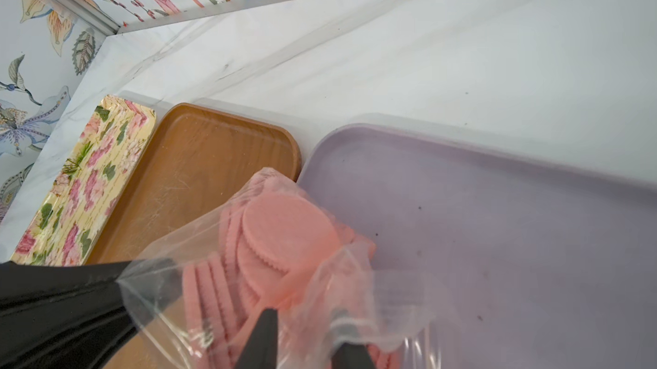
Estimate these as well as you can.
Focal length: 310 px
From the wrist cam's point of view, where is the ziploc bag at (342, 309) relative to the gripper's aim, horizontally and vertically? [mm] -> The gripper is lined up with the ziploc bag once it moves 11 millimeters to the right and 13 millimeters up.
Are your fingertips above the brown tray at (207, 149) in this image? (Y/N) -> N.
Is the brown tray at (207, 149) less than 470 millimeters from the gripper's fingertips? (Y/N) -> Y
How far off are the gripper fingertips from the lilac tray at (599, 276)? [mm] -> Distance from the fingertips to the lilac tray at (599, 276): 118 millimeters.
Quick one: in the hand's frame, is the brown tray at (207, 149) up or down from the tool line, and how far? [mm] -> The TCP, moving up or down in the tool frame to center on the brown tray at (207, 149), needs to go 43 millimeters down.
